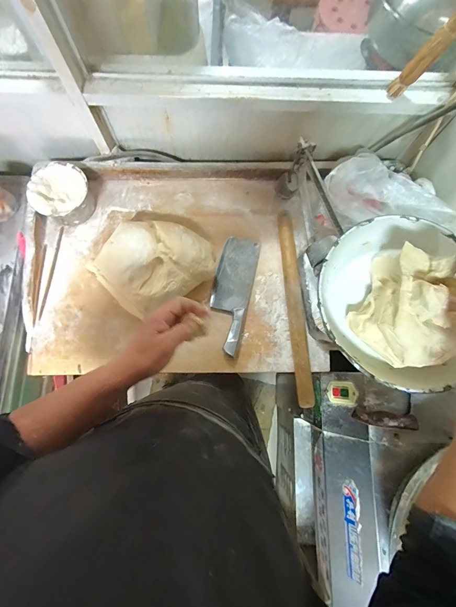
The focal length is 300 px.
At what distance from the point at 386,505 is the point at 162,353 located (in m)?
0.546

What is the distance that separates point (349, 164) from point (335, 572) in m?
0.830

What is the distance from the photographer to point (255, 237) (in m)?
0.745

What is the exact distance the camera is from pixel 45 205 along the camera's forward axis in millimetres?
677

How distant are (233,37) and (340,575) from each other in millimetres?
1203

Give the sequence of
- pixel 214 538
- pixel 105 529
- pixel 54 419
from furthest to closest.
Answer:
pixel 54 419 > pixel 214 538 > pixel 105 529

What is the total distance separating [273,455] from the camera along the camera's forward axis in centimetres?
131.2

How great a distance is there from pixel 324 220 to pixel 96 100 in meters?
0.513

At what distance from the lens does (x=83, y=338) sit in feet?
2.259

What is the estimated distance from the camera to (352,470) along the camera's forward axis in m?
0.632

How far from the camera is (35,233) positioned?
0.711m

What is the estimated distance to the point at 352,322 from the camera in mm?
447

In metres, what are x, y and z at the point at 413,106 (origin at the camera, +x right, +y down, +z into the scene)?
(0.352, -0.372, 0.568)

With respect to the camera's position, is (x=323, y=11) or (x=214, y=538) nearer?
(x=214, y=538)

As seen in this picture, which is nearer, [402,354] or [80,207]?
[402,354]

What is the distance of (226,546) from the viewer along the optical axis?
10.12 inches

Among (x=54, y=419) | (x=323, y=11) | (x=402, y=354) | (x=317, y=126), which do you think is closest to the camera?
(x=54, y=419)

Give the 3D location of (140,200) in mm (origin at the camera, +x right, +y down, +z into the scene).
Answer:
(-220, -260, 755)

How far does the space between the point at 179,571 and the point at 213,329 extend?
486 millimetres

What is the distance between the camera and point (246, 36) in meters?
0.699

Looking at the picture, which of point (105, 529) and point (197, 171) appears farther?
point (197, 171)

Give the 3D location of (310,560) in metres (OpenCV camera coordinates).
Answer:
(0.223, 0.696, 0.813)

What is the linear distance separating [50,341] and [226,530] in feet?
1.926
